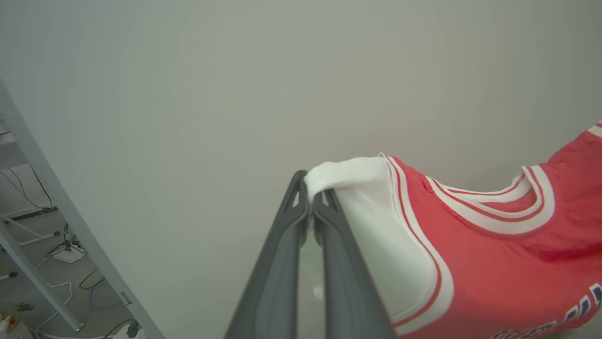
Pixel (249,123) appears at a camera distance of 340 mm.
